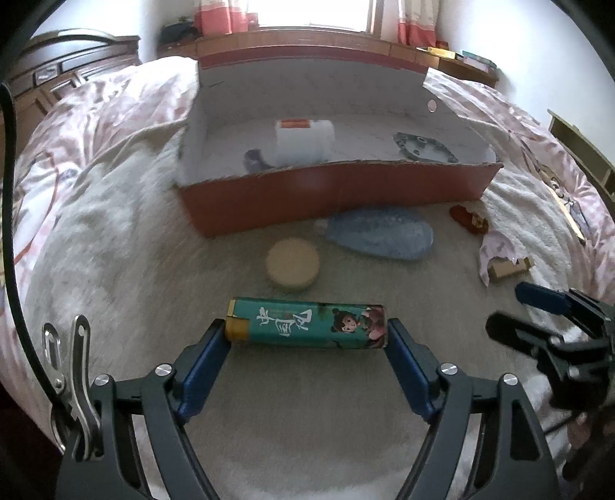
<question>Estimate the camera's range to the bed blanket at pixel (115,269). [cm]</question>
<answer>Estimated at 13 cm.</answer>
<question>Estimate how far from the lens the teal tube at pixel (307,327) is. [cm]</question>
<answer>Estimated at 11 cm.</answer>
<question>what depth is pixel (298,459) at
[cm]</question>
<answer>Roughly 9 cm.</answer>
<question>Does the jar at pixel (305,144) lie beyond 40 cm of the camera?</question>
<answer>no</answer>
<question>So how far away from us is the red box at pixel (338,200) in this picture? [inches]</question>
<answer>Looks like 6 in.</answer>
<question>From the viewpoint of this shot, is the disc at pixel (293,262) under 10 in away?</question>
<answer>yes</answer>
